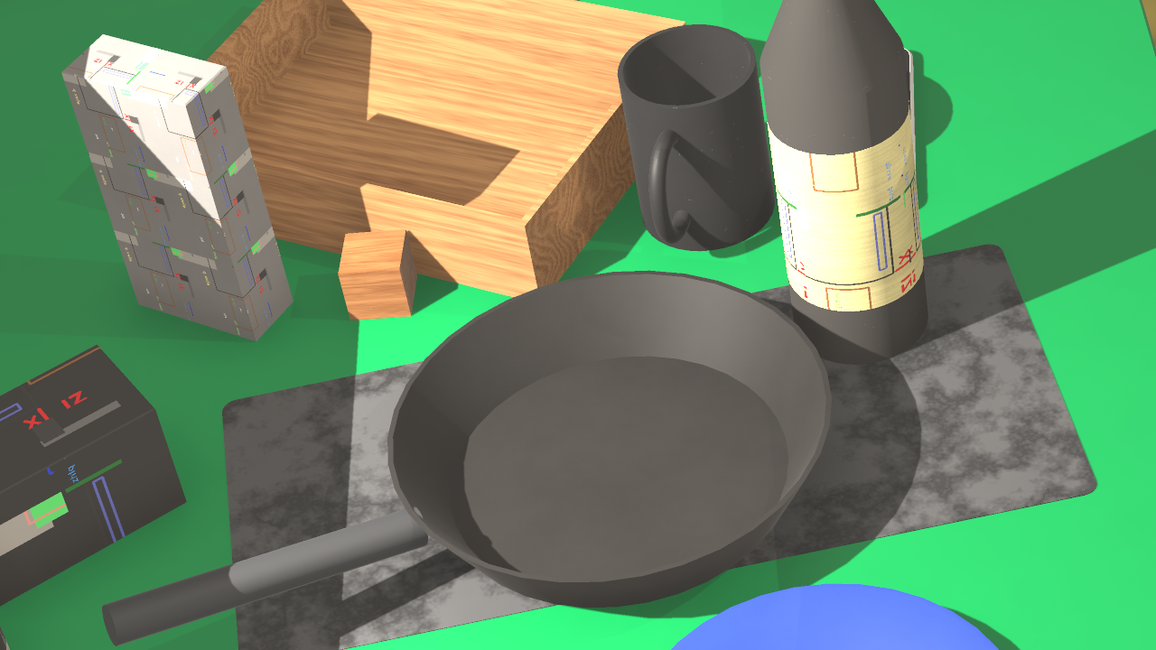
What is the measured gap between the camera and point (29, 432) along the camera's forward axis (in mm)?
1549

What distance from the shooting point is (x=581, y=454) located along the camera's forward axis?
157.2 centimetres

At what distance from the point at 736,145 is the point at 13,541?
18.33 inches

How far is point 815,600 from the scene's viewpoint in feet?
4.764

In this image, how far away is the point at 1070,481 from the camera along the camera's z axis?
4.944 feet

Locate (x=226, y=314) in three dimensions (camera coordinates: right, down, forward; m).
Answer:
(-0.208, -0.006, 1.689)

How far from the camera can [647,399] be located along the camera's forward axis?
1.597 metres

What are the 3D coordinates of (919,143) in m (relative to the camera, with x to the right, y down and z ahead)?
(0.208, -0.110, 1.738)

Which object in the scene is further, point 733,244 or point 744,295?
point 733,244

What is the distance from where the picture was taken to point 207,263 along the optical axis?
5.460 feet

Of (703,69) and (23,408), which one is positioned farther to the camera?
(703,69)

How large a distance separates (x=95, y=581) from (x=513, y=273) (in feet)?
0.997

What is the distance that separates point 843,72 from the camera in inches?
57.95

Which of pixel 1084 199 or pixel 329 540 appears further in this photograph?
pixel 1084 199

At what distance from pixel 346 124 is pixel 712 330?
1.139 feet

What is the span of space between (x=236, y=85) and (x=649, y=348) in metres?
0.377

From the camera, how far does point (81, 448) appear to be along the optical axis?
153.4 centimetres
